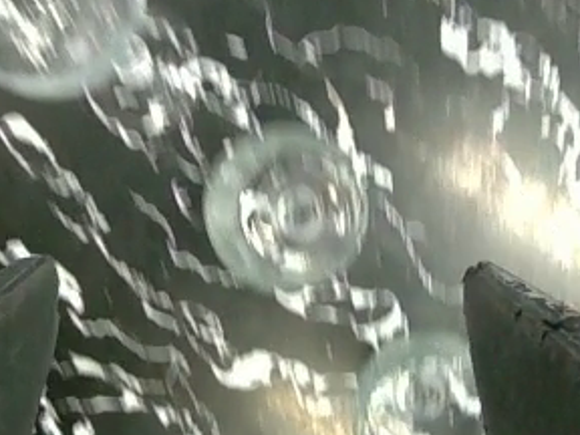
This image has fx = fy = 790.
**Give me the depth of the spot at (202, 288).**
44.2 cm

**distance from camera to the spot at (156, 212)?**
44.6 cm

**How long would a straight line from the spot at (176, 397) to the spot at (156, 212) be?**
10.4 cm

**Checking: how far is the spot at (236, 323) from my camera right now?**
44.0 cm

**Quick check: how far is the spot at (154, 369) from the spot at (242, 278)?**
7.1 cm

